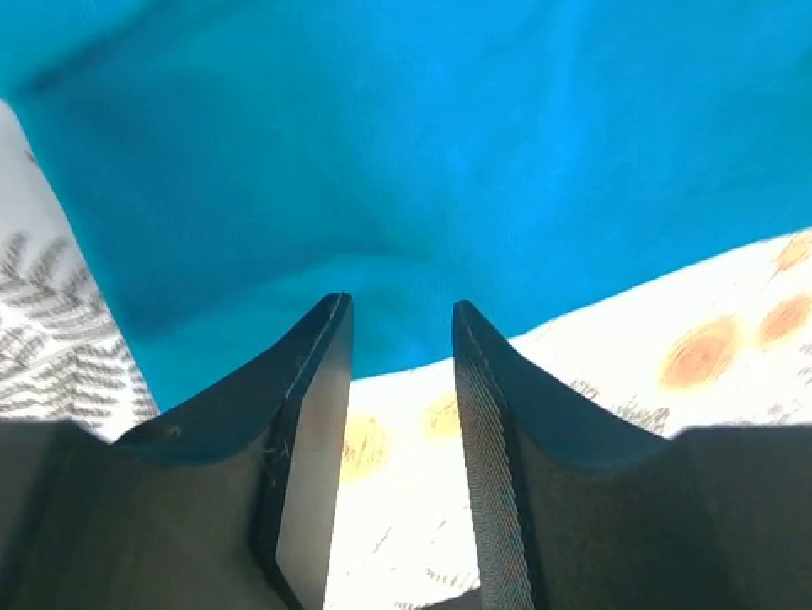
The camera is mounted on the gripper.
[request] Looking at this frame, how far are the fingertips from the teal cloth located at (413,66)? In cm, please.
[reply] Roughly 5.7 cm.
